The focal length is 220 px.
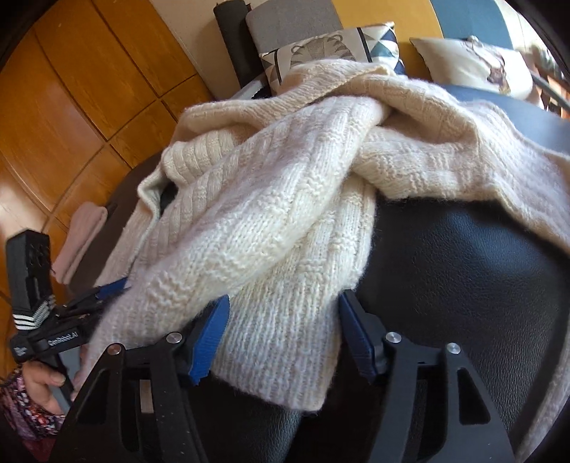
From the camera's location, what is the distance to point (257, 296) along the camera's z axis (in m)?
0.12

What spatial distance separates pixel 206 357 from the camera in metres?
0.08

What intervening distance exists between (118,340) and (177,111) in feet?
4.02

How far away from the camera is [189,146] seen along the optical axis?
0.815ft

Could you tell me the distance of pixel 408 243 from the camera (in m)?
0.12

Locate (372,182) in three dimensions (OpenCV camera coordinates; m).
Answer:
(0.067, -0.041, 0.147)

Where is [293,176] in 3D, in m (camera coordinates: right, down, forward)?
(0.007, -0.035, 0.123)

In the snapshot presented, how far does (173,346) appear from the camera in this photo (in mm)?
68

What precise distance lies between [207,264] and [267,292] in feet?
0.12

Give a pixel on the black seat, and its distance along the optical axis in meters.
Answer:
[462,271], 0.099 meters

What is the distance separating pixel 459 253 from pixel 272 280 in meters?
0.12

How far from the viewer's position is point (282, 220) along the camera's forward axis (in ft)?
0.38

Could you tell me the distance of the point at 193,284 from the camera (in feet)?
0.34

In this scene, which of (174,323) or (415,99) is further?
(415,99)

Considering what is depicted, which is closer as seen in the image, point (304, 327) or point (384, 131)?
point (304, 327)

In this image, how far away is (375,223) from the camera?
0.14 metres

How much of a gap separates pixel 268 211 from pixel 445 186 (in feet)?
0.41
